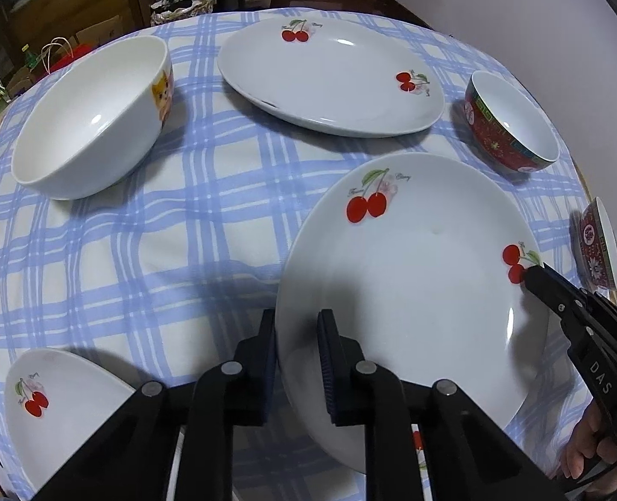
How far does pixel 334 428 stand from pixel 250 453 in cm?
5.2

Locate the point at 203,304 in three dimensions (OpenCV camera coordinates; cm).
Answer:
(-5.3, 2.8, 12.5)

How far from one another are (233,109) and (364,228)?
124 millimetres

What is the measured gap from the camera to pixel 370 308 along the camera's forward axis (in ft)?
0.46

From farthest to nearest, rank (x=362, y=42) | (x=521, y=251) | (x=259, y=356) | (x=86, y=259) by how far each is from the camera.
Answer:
1. (x=362, y=42)
2. (x=521, y=251)
3. (x=86, y=259)
4. (x=259, y=356)

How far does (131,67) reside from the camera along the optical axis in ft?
0.43

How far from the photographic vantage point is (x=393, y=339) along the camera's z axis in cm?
13.7

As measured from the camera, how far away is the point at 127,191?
5.50 inches

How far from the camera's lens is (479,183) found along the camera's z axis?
14.4 cm

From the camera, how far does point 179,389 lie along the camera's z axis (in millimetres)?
70

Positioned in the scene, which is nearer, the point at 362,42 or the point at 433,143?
the point at 433,143

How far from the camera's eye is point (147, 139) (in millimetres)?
123

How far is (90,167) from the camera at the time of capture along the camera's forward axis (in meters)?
0.10

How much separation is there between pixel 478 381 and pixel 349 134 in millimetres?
183

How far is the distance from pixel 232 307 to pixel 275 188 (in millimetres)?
71

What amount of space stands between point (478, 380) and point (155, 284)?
207 mm

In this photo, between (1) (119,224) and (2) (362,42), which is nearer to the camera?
(1) (119,224)

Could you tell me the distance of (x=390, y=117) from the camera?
7.21 inches

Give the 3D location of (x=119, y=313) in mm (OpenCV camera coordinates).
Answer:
(-104, 36, 116)

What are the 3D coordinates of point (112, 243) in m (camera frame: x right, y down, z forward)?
(-0.115, -0.004, 0.124)

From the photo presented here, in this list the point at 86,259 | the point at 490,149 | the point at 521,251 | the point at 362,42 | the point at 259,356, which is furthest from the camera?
the point at 362,42

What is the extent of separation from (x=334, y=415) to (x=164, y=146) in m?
0.18

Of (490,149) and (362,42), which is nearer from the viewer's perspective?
(490,149)
